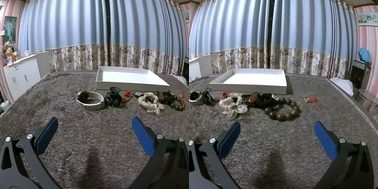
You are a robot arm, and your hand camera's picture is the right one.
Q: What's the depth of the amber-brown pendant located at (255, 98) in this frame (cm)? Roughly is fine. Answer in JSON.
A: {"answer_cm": 24}
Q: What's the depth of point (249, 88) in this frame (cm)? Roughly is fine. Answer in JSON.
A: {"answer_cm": 31}
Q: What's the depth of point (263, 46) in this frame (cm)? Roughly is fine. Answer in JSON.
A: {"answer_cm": 138}
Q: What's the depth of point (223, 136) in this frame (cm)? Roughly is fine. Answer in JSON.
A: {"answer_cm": 6}
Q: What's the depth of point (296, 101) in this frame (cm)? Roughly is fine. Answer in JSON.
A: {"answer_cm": 29}
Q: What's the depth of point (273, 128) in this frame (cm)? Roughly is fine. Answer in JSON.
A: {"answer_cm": 18}
